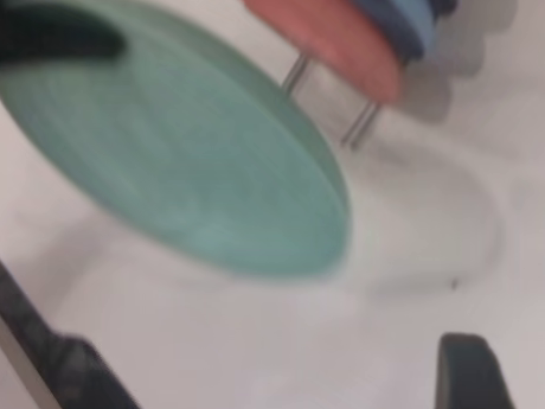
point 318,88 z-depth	57.9 cm
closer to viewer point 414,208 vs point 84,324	Point 414,208
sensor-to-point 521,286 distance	44.8 cm
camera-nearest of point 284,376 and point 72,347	Point 284,376
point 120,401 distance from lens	160.5 cm
